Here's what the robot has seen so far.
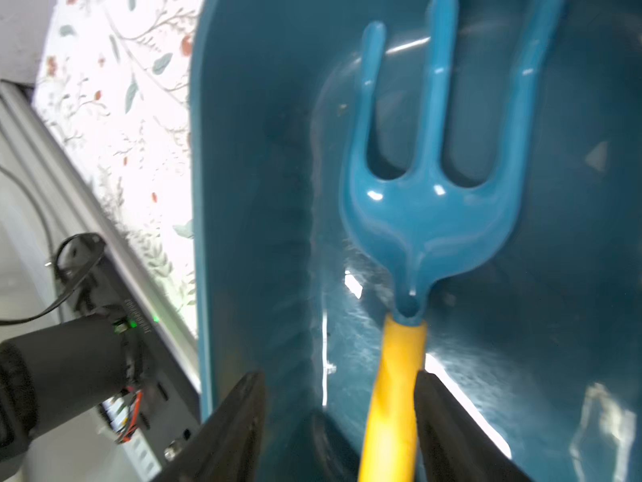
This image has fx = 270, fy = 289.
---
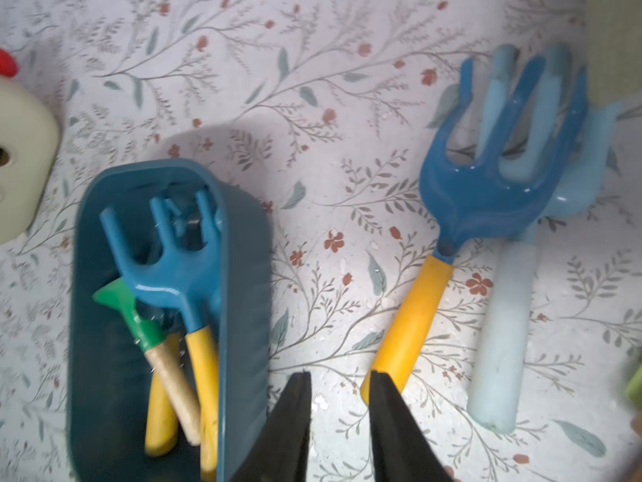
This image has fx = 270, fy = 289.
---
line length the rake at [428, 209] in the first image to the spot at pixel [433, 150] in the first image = 23 mm
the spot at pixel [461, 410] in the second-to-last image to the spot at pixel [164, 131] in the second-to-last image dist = 232 mm
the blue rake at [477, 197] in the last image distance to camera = 152 mm
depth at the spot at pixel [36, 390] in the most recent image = 387 mm
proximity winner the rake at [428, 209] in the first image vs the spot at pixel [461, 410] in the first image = the spot at pixel [461, 410] in the first image
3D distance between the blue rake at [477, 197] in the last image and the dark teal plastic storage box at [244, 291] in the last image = 159 mm
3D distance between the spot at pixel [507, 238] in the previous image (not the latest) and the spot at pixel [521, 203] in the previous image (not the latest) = 14 mm
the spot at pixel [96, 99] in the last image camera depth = 351 mm
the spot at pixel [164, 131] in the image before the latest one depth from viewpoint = 203 mm
